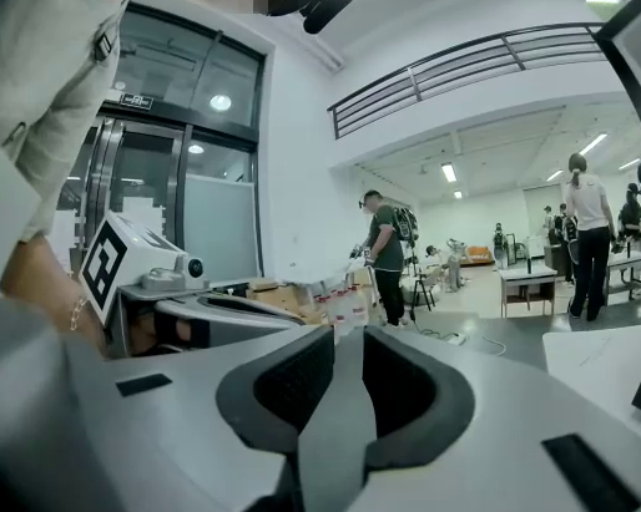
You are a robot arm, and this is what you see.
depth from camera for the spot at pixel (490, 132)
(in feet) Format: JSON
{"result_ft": 6.0}
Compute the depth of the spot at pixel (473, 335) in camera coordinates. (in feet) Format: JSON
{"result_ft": 4.7}
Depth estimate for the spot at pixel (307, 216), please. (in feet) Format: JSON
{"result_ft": 8.7}
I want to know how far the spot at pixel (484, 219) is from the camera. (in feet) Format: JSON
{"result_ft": 14.5}
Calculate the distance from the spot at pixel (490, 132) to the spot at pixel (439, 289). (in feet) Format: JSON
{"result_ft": 10.0}
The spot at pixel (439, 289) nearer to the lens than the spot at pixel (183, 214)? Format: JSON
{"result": false}
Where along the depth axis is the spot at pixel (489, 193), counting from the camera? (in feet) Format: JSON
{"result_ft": 13.8}
